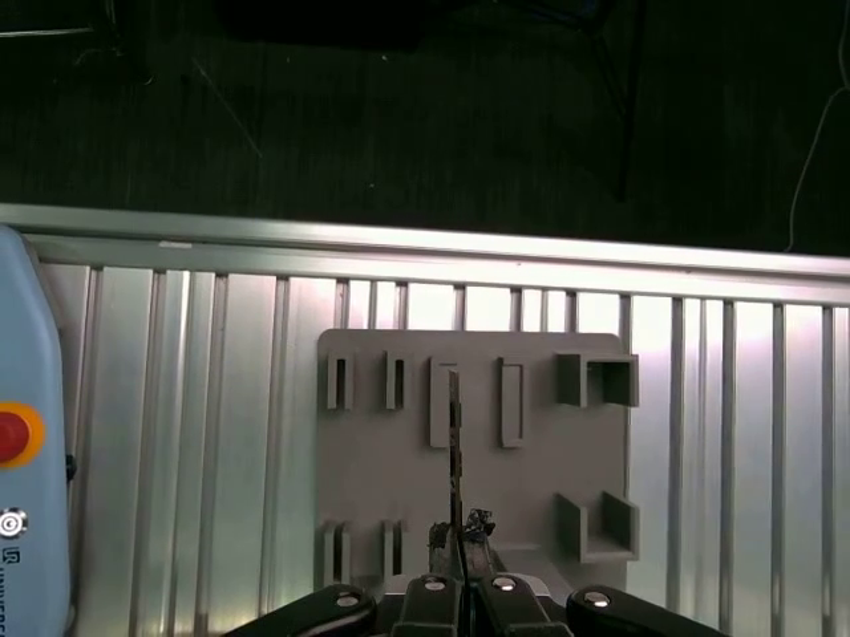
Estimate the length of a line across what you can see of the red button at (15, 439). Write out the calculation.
Physical span ≈ 2.4 cm
Edges: (15, 414), (15, 458)
Span in the image = 458 - 414 = 44 px
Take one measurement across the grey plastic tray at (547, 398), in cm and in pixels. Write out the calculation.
Physical span ≈ 20.8 cm
Edges: (317, 460), (625, 466)
Span in the image = √((625 - 317)² + (466 - 460)²) = 308 px
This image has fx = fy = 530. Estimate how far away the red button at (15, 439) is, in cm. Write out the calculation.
Depth = focal length · physical span / span in the image = 530 · 2.4 / 44 = 28.9 cm
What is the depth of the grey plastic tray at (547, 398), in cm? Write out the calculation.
Depth = focal length · physical span / span in the image = 530 · 20.8 / 308 = 35.8 cm
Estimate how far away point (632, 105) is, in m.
1.113
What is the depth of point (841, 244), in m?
1.287
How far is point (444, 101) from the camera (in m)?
1.204
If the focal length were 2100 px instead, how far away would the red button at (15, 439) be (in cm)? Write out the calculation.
Depth = focal length · physical span / span in the image = 2100 · 2.4 / 44 = 114.5 cm
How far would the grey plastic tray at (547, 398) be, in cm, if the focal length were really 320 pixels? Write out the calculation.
Depth = focal length · physical span / span in the image = 320 · 20.8 / 308 = 21.6 cm
